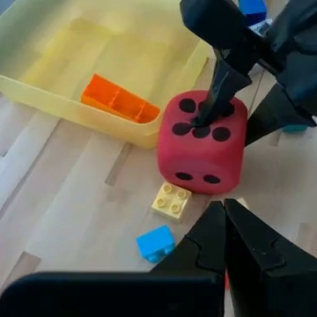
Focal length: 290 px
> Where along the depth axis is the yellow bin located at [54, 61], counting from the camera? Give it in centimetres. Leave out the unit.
40.8
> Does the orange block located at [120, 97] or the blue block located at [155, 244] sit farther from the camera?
orange block
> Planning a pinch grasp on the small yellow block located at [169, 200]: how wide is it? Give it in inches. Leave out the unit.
1.3
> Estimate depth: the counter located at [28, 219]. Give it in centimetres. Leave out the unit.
30.9
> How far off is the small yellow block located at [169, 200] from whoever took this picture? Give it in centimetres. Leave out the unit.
29.6
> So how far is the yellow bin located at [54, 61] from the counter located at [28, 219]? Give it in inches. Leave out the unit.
9.1
